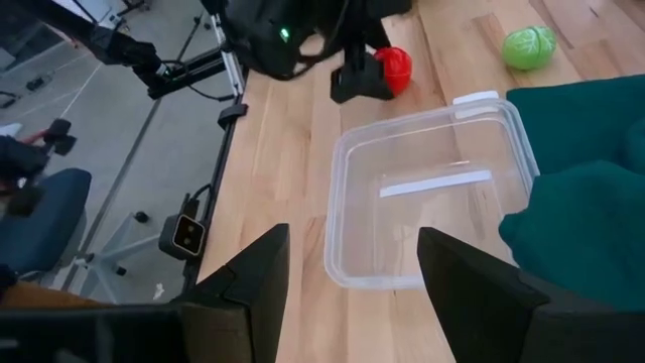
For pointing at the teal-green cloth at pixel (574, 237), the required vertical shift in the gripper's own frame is down.
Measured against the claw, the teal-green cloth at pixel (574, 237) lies right.
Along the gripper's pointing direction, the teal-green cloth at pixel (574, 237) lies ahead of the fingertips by 65 mm.
